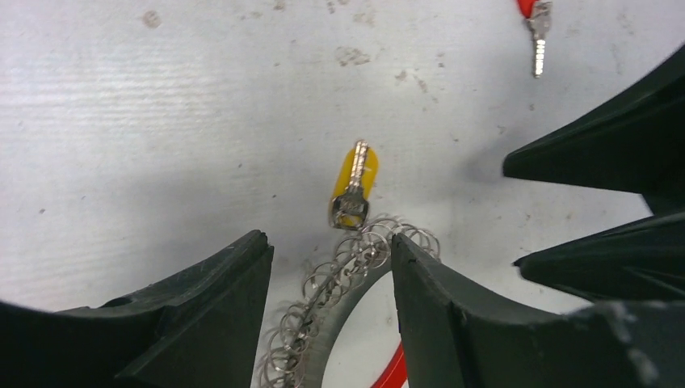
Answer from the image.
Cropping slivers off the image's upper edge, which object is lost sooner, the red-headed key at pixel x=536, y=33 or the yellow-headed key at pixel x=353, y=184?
the red-headed key
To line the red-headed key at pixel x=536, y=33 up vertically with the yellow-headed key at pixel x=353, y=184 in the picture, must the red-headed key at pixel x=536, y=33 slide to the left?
yes
